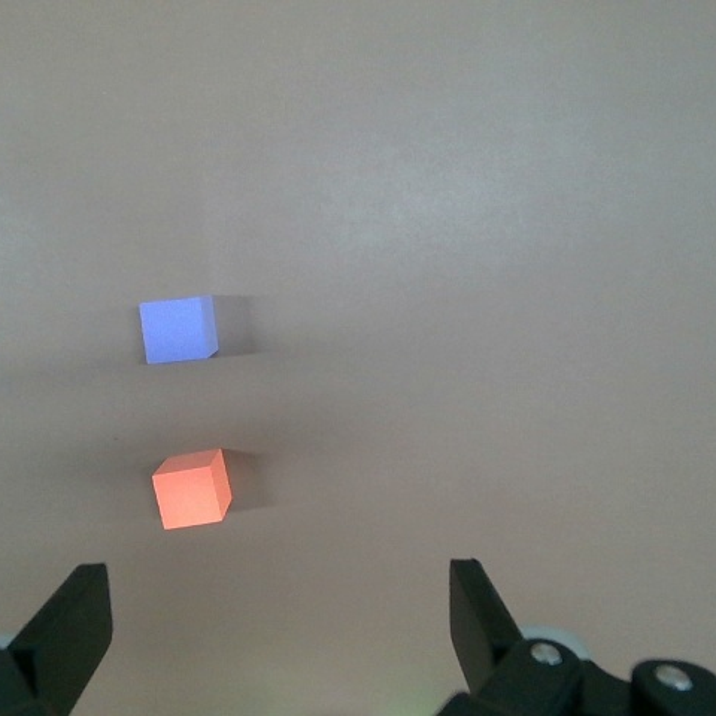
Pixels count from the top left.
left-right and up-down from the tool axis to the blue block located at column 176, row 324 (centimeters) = left: 12.3, then up: 4.8
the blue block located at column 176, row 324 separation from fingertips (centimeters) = 42.8
